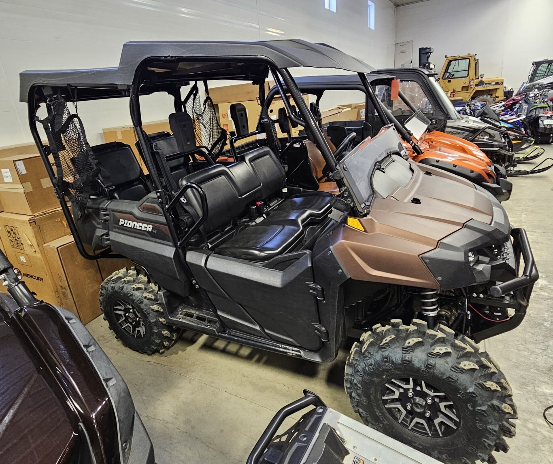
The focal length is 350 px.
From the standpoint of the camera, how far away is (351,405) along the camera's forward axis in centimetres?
199

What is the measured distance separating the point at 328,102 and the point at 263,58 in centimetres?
979

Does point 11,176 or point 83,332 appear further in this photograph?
point 11,176

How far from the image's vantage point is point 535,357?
232 cm

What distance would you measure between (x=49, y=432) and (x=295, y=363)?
5.34 feet

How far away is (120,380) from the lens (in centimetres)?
120

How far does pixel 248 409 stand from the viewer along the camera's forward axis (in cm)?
207

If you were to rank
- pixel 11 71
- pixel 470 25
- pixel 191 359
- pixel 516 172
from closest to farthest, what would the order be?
pixel 191 359, pixel 11 71, pixel 516 172, pixel 470 25

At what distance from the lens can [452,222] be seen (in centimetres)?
154

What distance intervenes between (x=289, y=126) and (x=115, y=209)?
2061 mm

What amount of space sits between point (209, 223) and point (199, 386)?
108 cm

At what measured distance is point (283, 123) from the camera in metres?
3.32

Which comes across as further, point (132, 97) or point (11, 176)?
point (11, 176)

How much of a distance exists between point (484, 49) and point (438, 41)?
196 centimetres

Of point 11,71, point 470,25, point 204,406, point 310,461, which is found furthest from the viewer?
point 470,25

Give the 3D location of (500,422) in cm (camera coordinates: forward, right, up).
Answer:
(146, 94, -81)

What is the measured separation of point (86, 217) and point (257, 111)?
3.71 metres

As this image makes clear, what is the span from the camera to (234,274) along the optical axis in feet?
6.27

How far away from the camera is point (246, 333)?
85.5 inches

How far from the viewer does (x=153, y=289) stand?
7.83 feet

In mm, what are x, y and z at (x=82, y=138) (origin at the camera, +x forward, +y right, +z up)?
(2369, -1328, 642)

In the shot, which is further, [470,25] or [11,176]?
[470,25]

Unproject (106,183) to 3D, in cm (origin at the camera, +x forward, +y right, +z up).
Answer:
(268, -131, 38)
